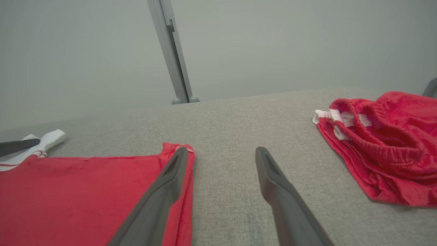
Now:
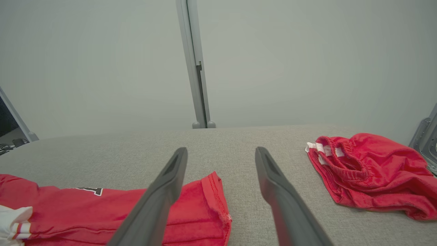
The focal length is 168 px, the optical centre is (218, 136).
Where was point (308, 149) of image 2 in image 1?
[318, 120]
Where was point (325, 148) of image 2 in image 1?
[342, 116]
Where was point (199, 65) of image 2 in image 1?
[170, 25]
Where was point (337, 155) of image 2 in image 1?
[364, 124]
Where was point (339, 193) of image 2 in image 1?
[375, 183]
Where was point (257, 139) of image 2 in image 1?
[247, 111]
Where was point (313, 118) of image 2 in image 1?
[311, 84]
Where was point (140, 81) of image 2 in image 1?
[101, 51]
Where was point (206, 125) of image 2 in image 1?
[188, 102]
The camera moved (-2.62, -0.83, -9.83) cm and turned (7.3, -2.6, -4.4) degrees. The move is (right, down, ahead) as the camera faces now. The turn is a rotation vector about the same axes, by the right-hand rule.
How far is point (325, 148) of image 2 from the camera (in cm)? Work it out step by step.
Same point in image 1: (342, 116)
Lens distortion: small
Without the rotation = (342, 116) rotated by (-7.3, 2.6, 4.4) degrees = (354, 147)
Parallax in x = 354 - 325 = 29 px
Pixels from centre = 354 - 218 = 136 px
Depth = (focal length * move right - pixels from centre * move ahead) / parallax = (168 * (-2.62) - 136 * (-9.83)) / 29 = (-440.16 - (-1336.88)) / 29 = 896.72 / 29 = 30.9 cm
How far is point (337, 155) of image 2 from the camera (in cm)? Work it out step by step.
Same point in image 1: (364, 124)
Lens distortion: small
Without the rotation = (364, 124) rotated by (-7.3, 2.6, 4.4) degrees = (378, 157)
Parallax in x = 378 - 337 = 41 px
Pixels from centre = 378 - 218 = 160 px
Depth = (focal length * move right - pixels from centre * move ahead) / parallax = (168 * (-2.62) - 160 * (-9.83)) / 41 = (-440.16 - (-1572.8)) / 41 = 1132.64 / 41 = 27.6 cm
